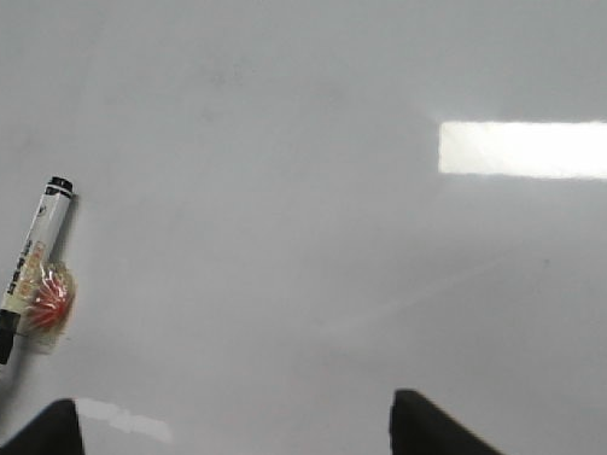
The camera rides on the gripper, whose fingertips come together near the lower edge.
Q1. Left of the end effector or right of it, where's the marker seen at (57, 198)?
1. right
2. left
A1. 2.

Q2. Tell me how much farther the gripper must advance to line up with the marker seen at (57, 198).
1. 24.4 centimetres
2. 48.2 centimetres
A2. 1.

